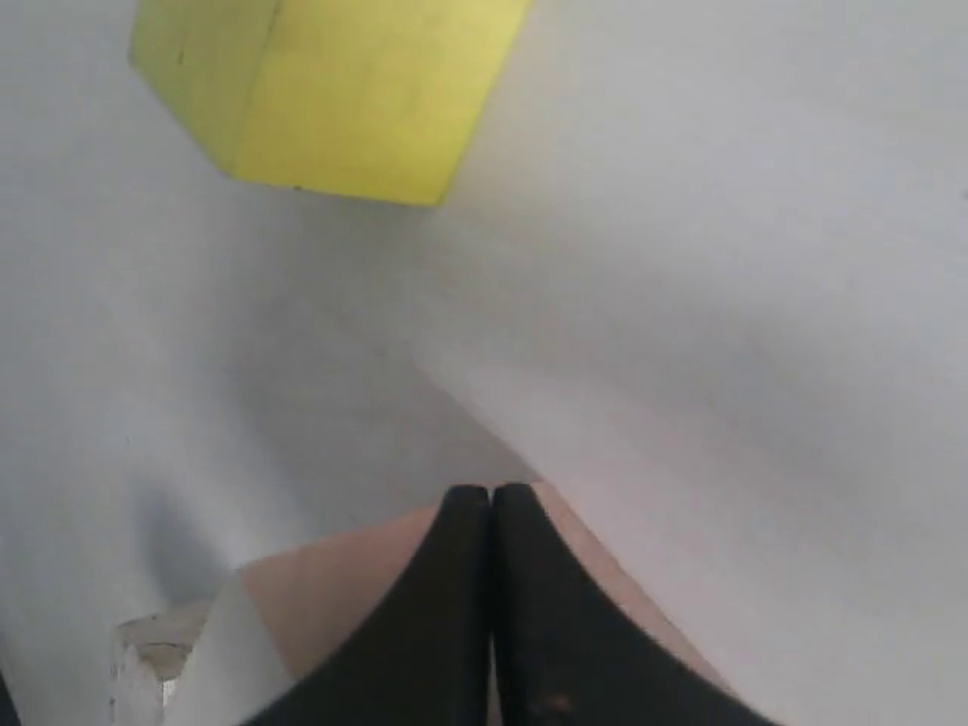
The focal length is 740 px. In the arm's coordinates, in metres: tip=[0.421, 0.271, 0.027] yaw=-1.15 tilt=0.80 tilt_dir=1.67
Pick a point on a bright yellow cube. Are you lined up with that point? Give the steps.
Bright yellow cube: pixel (341, 97)
Where the gripper would land if it went straight down: (647, 478)
Gap right in the picture ≈ -0.062 m
Gap up in the picture ≈ 0.078 m
Picture right, in the arm's axes = (cos(yaw), sin(yaw)) = (cos(-1.15), sin(-1.15)) = (0.408, -0.913)
Picture up, in the arm's axes = (-sin(yaw), cos(yaw)) = (0.913, 0.408)
Move = gap right × picture right + gap up × picture up = -0.062 × (0.408, -0.913) + 0.078 × (0.913, 0.408) = (0.046, 0.088) m
New position = tip + move = (0.421, 0.271) + (0.046, 0.088) = (0.467, 0.359) m
Distance to move = √(0.046² + 0.088²) = 0.099 m
Lined up (within 0.02 m)? 0.099 ≥ 0.02, so no
